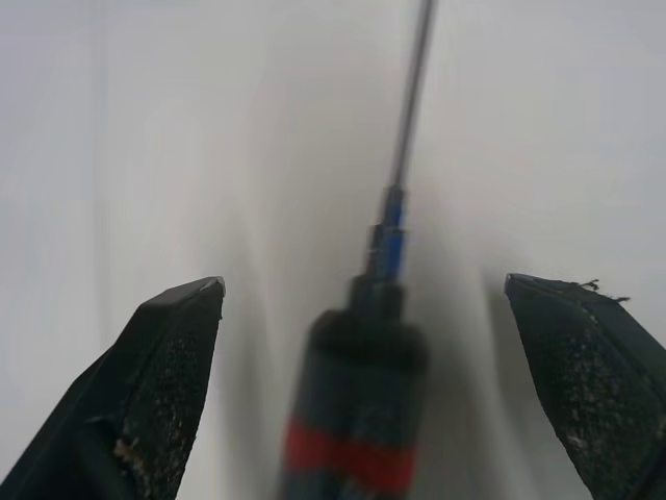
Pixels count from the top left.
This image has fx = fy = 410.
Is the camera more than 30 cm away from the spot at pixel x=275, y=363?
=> No
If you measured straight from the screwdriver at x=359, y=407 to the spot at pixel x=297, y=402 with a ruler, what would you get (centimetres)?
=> 1.6 cm
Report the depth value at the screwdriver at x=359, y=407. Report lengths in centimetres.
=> 8.8 cm
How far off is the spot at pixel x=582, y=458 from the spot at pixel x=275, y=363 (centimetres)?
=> 9.6 cm
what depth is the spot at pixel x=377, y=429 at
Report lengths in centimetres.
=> 8.7 cm
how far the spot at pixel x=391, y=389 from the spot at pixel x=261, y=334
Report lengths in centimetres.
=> 7.1 cm
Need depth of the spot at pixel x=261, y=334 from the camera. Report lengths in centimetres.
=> 14.9 cm
